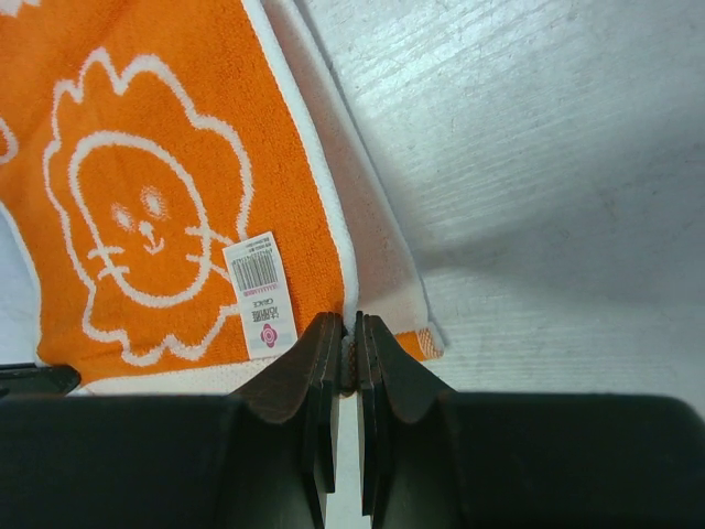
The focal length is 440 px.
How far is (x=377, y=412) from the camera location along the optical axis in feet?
0.215

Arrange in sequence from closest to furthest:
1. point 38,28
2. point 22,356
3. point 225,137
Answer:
point 225,137 → point 38,28 → point 22,356

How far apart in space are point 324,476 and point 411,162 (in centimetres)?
10.9

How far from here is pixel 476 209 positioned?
148mm

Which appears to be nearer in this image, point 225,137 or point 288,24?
point 288,24

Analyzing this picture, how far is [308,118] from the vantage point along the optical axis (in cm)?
14.9

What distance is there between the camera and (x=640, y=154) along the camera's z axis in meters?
0.118

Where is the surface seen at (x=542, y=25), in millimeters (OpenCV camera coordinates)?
(52, -64, 116)

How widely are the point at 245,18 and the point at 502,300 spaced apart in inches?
5.29

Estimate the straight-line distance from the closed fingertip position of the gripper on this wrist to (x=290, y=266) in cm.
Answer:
3.4

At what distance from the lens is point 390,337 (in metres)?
0.113

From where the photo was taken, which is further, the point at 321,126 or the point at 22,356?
the point at 22,356

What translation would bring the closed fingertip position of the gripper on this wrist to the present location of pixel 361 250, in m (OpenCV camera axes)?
(0.008, -0.024, 0.024)

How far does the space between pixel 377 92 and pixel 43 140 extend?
0.205 m

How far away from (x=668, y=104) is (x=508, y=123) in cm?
4.0

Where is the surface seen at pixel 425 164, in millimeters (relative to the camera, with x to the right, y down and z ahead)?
(26, -34, 150)

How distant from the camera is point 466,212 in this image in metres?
0.150

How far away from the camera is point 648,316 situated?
0.446 feet

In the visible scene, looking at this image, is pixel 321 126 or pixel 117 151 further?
pixel 117 151

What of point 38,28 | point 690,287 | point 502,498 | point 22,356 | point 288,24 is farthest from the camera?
point 22,356

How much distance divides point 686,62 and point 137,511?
14.0cm

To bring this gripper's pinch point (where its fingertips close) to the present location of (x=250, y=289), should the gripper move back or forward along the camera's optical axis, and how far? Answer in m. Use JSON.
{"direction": "forward", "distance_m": 0.037}

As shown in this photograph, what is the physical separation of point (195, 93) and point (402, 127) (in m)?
0.085

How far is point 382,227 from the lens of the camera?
0.166 metres

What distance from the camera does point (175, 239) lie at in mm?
211

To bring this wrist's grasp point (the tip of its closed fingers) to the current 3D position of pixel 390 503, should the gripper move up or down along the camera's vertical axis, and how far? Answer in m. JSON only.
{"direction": "down", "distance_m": 0.017}

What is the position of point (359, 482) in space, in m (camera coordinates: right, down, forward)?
(0.006, 0.128, 0.253)
